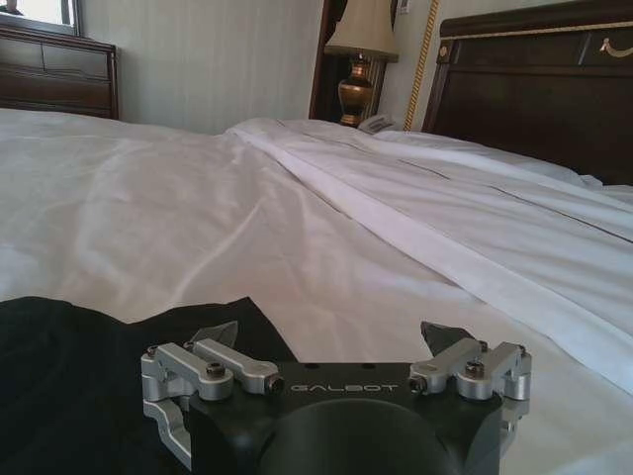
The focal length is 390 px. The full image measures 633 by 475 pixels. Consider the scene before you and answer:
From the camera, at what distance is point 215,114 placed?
3276mm

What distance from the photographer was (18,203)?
50.8 cm

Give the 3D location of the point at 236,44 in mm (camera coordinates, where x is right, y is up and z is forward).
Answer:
(-610, 1604, 3128)

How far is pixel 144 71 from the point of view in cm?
297.5

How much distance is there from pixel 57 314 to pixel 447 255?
0.409 m

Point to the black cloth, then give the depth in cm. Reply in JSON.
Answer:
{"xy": [79, 376], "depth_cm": 24.0}

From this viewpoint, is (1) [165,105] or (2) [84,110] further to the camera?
(1) [165,105]

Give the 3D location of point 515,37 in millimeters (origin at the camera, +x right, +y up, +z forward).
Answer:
(796, 801, 1502)

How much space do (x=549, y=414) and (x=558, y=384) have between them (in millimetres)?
41

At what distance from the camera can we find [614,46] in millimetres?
1200

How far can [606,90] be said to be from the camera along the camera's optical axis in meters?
1.225

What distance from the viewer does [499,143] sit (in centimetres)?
160.2

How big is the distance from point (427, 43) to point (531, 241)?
191.7 centimetres

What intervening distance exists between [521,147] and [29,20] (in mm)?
3136

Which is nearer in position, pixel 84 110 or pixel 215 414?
pixel 215 414

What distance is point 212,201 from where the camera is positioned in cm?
62.2

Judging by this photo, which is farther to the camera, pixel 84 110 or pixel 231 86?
pixel 231 86

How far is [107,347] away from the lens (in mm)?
264
